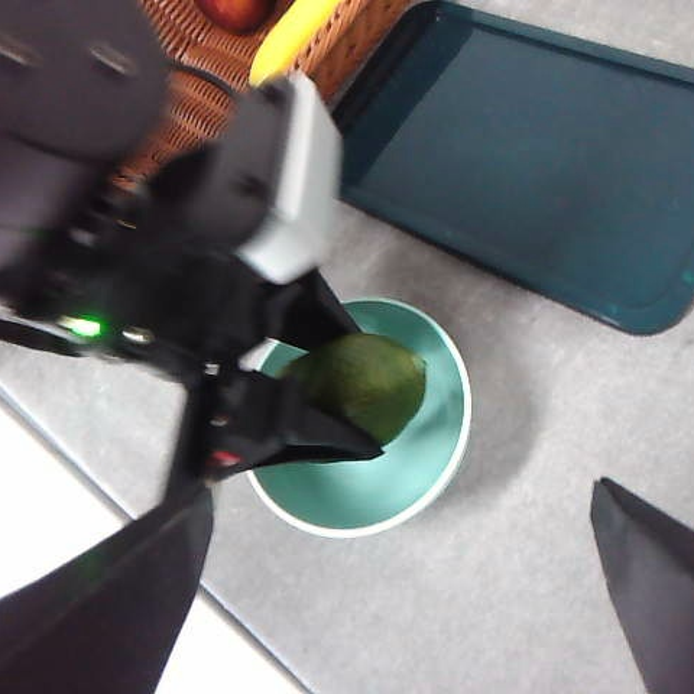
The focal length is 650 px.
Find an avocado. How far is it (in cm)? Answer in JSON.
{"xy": [357, 383], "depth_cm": 26.2}
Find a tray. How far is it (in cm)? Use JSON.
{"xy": [563, 159], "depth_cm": 39.4}
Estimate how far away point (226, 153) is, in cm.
17.5
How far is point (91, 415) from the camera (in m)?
0.43
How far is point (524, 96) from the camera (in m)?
0.42
